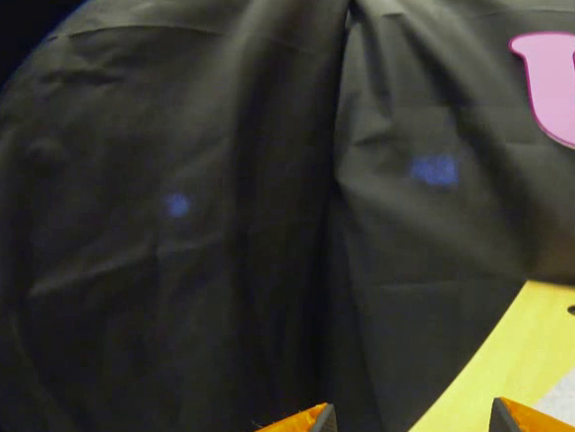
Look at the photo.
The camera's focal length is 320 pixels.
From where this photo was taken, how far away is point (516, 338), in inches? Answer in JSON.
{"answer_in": 14.4}
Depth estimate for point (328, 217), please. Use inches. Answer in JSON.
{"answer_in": 26.1}
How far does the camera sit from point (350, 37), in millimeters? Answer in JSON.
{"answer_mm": 699}
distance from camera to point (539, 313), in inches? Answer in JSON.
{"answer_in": 16.2}
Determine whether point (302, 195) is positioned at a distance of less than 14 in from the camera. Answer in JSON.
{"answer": false}
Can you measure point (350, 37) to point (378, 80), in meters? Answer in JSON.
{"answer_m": 0.176}
